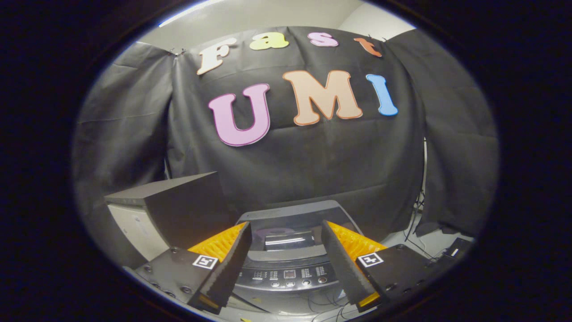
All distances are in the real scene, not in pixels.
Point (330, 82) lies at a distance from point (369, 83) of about 9.5 inches.
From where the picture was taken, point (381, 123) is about 23.4 inches away.
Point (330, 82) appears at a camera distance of 21.9 inches.
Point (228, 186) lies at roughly 24.8 inches from the camera.
